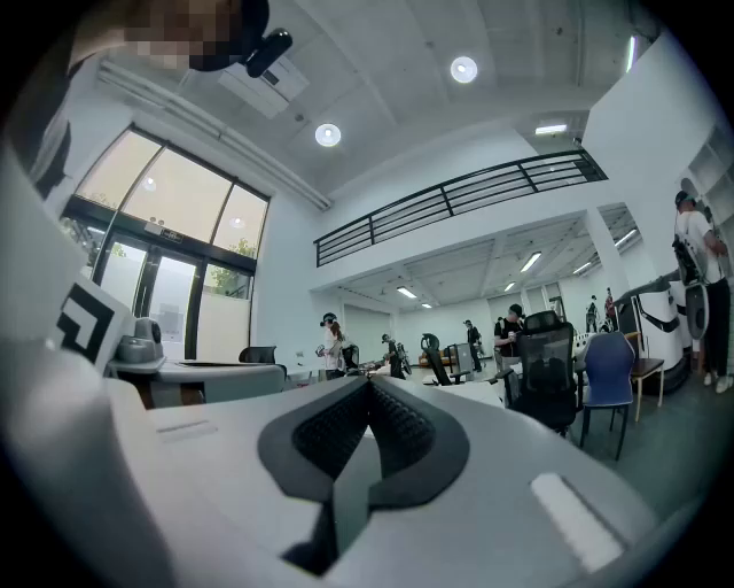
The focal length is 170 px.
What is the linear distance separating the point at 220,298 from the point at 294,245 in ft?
6.06

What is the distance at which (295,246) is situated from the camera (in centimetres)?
360.6

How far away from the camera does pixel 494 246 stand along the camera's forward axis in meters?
2.64

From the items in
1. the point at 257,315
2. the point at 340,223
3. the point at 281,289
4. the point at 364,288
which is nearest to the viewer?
the point at 257,315

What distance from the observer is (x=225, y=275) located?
2562mm

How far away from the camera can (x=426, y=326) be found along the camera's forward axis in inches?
233.92

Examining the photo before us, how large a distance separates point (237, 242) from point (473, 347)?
608.9 cm

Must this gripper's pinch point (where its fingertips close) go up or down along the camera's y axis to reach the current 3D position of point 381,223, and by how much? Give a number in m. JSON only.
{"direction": "up", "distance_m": 1.376}

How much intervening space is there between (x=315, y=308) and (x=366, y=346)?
228.5cm

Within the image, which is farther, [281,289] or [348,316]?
[348,316]

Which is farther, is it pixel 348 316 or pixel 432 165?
pixel 348 316

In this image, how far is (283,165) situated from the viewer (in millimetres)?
3018

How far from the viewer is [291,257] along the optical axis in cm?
346.6

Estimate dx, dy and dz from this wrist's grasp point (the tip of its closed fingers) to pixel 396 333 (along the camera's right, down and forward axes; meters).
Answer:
(1.034, 1.553, 6.226)

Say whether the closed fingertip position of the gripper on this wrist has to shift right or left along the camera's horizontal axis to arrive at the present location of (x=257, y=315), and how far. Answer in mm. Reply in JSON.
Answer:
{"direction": "left", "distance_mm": 1879}

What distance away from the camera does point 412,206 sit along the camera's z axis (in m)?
2.89

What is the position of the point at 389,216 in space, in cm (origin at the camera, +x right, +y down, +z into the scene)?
(39.0, -142.5, 313.5)

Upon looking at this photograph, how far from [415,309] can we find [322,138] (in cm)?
573.8

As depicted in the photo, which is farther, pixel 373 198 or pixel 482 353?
pixel 482 353

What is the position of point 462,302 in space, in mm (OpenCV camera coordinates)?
(3233, 402, 5512)

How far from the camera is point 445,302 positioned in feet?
19.02

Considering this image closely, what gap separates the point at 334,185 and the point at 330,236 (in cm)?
138.4

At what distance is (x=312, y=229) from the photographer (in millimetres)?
4147

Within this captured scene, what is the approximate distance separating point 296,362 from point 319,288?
5.132 feet

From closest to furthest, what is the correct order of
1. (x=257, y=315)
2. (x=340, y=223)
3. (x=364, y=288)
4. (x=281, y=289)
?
(x=257, y=315)
(x=281, y=289)
(x=340, y=223)
(x=364, y=288)

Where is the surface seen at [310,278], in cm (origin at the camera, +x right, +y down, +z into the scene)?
(-130.5, -27.7, 371.2)

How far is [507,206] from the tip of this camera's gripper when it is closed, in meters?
2.97
